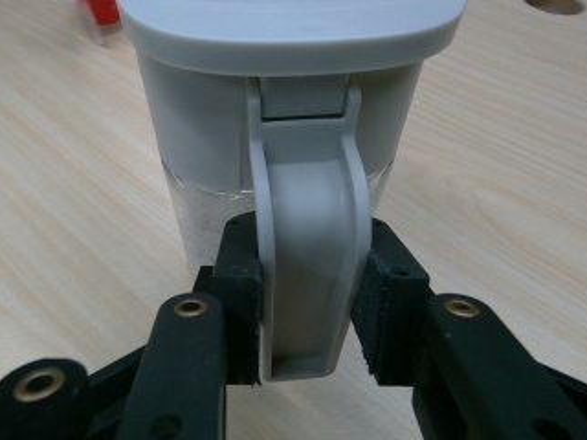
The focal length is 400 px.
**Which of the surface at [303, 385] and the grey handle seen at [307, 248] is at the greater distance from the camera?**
the surface at [303, 385]

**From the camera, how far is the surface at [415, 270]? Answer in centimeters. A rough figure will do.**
around 8 centimeters

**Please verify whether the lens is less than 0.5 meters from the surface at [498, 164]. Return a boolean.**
true

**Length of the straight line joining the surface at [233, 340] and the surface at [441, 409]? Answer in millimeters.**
around 39 millimeters

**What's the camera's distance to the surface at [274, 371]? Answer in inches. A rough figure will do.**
around 4 inches

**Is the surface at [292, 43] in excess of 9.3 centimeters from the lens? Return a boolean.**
false

